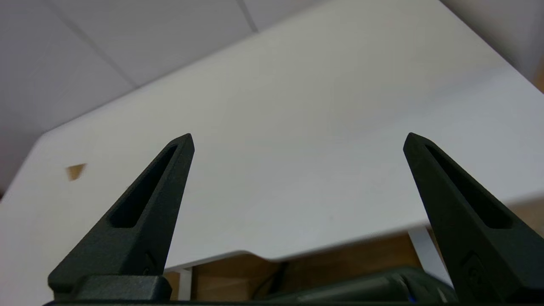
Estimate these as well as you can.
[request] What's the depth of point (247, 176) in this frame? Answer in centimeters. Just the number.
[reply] 43.6
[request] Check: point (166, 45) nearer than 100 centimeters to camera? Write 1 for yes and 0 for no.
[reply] 1
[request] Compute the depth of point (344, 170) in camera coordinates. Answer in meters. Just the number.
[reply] 0.376
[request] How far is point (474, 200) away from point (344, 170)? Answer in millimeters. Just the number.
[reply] 287
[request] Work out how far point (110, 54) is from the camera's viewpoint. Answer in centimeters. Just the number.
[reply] 68.3
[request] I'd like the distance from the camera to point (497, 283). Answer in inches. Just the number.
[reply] 2.7
